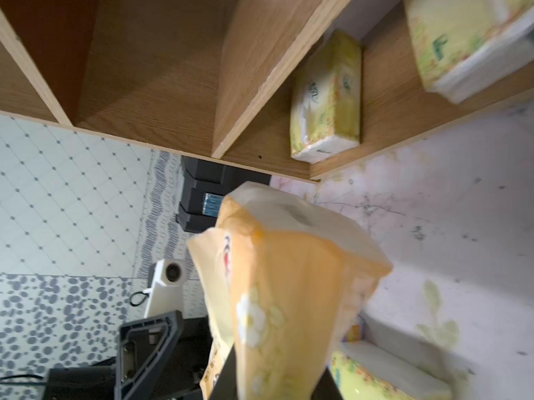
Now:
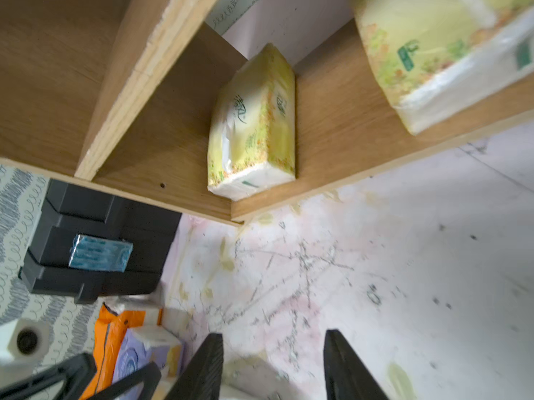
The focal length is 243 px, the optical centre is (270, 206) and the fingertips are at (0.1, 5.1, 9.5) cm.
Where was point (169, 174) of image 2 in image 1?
[264, 148]
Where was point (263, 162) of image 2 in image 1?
[331, 135]
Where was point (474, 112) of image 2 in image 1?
[505, 84]
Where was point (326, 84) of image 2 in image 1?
[388, 56]
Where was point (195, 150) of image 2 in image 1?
[279, 126]
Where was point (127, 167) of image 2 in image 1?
[238, 146]
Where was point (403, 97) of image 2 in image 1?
[434, 82]
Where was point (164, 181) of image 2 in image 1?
[261, 154]
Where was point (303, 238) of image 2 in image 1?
[367, 192]
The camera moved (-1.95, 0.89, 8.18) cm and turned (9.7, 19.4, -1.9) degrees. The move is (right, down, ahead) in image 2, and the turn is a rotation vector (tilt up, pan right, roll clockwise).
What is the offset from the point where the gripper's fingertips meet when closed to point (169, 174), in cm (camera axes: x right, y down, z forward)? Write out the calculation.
In image 1: (264, 148)
Lens distortion: small, but non-square pixels can throw off triangulation
Estimated depth ~ 25.0 cm
Right of the camera ~ -10.5 cm
Down from the camera ~ -3.0 cm
From the fingertips = (right, down, depth) - fingertips = (-10.5, -3.0, 25.0) - (0.1, 5.1, 9.5) = (-10.6, -8.1, 15.5) cm
Would the fingertips close on that exact spot? no
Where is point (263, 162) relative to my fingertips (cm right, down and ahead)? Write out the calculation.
In image 1: (331, 135)
Lens distortion: small, but non-square pixels can throw off triangulation
Estimated depth ~ 20.4 cm
Right of the camera ~ -0.6 cm
Down from the camera ~ -3.5 cm
From the fingertips = (right, down, depth) - fingertips = (-0.6, -3.5, 20.4) - (0.1, 5.1, 9.5) = (-0.7, -8.6, 10.9) cm
Would the fingertips close on that exact spot? no
